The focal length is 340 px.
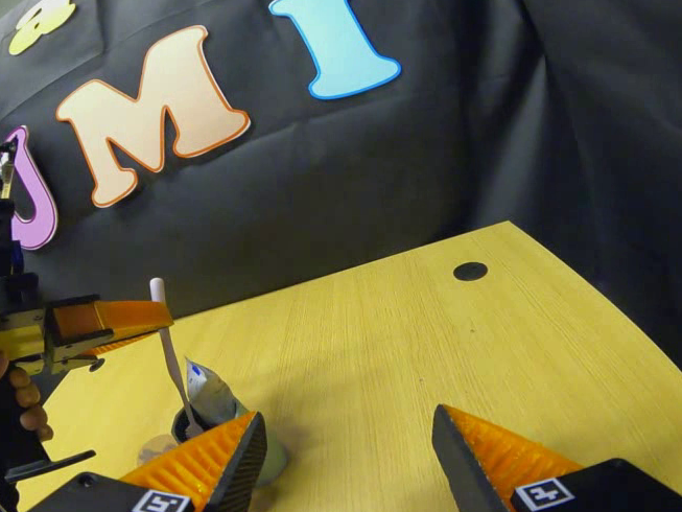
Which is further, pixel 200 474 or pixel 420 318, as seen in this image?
pixel 420 318

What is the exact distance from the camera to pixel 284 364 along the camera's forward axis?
410mm

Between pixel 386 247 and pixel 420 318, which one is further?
pixel 386 247

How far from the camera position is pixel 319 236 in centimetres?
62.4

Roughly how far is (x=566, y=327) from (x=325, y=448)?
0.290 meters

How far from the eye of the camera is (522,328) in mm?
325

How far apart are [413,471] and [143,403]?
40.8 centimetres

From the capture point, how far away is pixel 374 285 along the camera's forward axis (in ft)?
1.739

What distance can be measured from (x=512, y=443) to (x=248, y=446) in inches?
4.04

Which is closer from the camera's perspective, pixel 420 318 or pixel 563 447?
pixel 563 447

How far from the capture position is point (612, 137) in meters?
0.453

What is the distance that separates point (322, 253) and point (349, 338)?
253mm

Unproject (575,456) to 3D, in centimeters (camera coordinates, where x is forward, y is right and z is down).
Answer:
(16.5, 18.3, 17.2)

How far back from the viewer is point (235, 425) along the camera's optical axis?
0.406 ft

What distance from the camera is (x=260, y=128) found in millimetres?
551

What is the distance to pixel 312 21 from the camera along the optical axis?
1.563 feet

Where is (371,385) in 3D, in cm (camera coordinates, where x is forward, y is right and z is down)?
(33.2, 3.2, 15.6)
